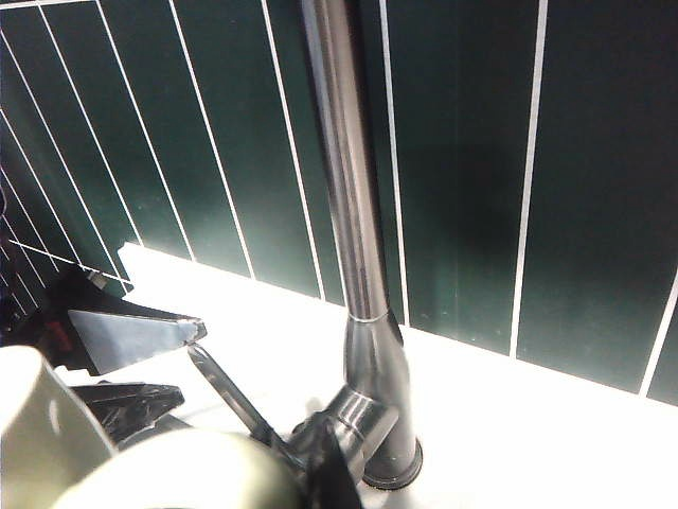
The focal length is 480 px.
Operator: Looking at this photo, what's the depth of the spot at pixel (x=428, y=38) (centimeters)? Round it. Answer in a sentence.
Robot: The distance between the camera and the spot at pixel (x=428, y=38) comes out to 25 cm.
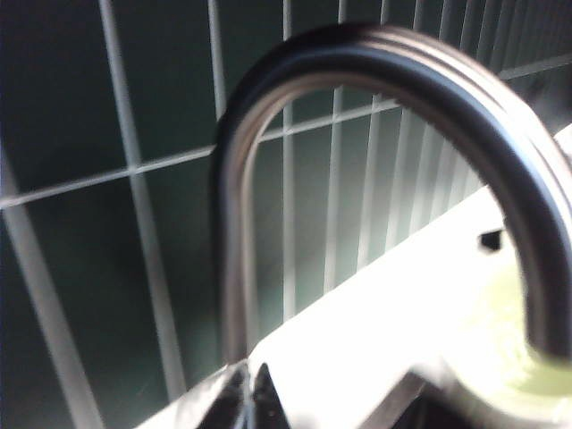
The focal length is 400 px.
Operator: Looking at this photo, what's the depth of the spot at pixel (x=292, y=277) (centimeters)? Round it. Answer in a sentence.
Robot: The distance between the camera and the spot at pixel (x=292, y=277) comes out to 47 cm.
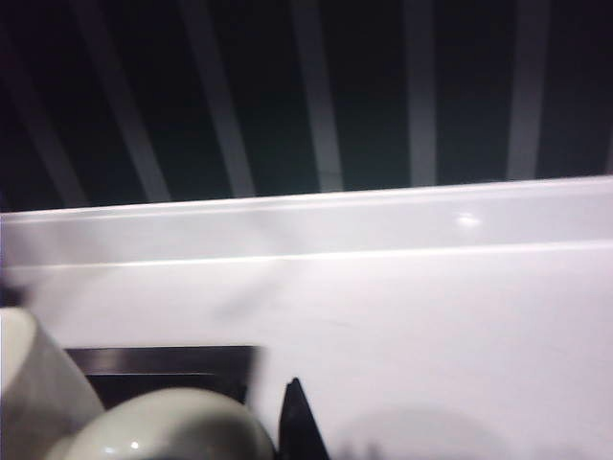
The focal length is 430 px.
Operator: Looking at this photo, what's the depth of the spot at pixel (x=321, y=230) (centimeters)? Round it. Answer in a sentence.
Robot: The distance between the camera and the spot at pixel (x=321, y=230) comes out to 38 cm.
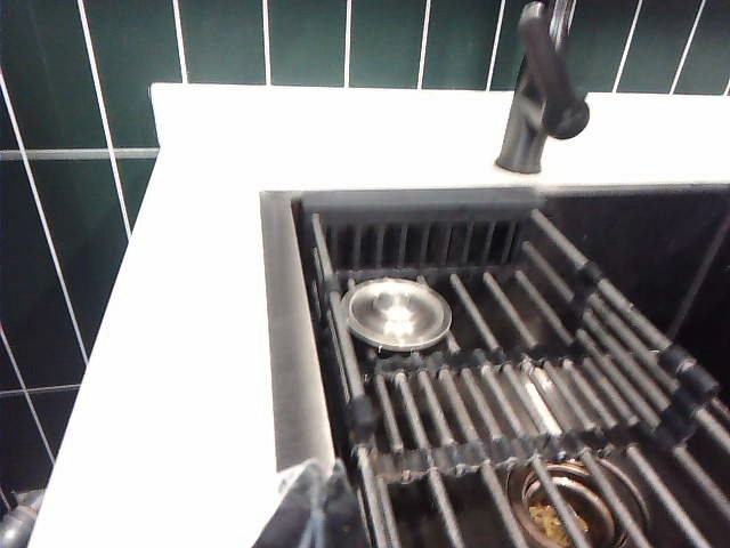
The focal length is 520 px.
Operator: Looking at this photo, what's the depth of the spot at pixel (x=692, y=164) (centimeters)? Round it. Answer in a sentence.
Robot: The distance between the camera and the spot at pixel (x=692, y=164) comes out to 58 cm.
